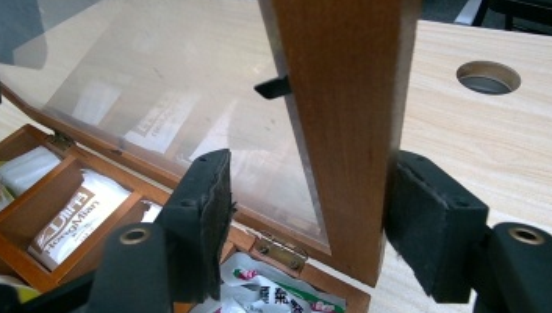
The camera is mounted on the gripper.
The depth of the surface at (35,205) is 20cm.
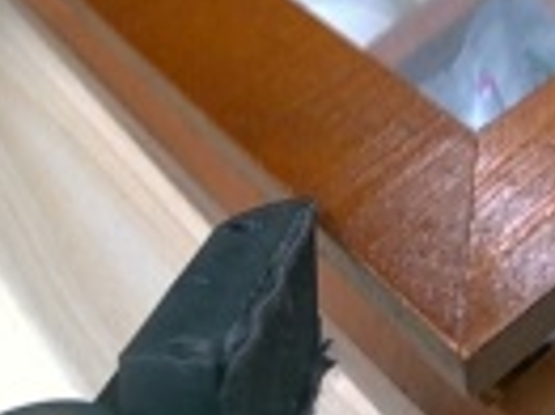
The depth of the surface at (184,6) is 14cm.
